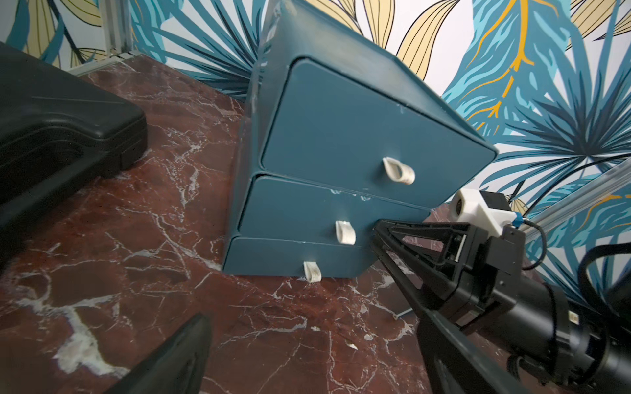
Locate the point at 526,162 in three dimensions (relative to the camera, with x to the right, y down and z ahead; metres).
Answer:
(0.569, -0.084, 0.593)

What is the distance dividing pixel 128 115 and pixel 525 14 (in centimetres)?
66.7

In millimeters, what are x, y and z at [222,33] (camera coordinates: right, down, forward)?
(-190, -313, 453)

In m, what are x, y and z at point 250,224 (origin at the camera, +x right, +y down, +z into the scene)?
(-0.054, 0.022, 0.184)

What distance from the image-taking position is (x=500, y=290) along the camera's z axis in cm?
14.0

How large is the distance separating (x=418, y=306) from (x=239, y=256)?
0.172 m

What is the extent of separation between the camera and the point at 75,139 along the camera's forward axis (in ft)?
0.718

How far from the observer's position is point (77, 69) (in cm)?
37.0

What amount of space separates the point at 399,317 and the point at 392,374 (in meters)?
0.071

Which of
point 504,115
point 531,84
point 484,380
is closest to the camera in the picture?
point 484,380

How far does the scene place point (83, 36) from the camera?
1.338 feet

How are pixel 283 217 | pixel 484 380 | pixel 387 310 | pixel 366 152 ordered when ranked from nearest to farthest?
pixel 484 380 → pixel 366 152 → pixel 283 217 → pixel 387 310

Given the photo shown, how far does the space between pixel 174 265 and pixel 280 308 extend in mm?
122

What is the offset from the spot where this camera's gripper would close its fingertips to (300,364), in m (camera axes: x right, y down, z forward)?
(-0.015, 0.111, 0.131)

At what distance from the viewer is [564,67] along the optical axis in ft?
1.501

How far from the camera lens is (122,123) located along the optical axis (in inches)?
9.43

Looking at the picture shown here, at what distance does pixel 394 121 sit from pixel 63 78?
1.137ft

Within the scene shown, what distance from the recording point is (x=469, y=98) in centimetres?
50.5

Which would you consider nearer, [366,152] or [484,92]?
[366,152]

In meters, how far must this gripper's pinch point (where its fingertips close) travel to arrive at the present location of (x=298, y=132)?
0.094

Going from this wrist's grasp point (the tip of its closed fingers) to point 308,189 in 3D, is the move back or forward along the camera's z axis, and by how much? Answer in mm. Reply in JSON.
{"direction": "forward", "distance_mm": 73}

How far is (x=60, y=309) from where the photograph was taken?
0.176 meters

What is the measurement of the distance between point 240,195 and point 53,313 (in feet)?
0.548

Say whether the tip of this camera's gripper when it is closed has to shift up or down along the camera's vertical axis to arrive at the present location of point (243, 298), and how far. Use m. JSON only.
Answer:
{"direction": "down", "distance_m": 0.054}

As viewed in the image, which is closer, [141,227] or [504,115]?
[141,227]

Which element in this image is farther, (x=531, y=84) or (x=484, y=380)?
(x=531, y=84)

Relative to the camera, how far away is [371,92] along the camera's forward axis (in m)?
0.124
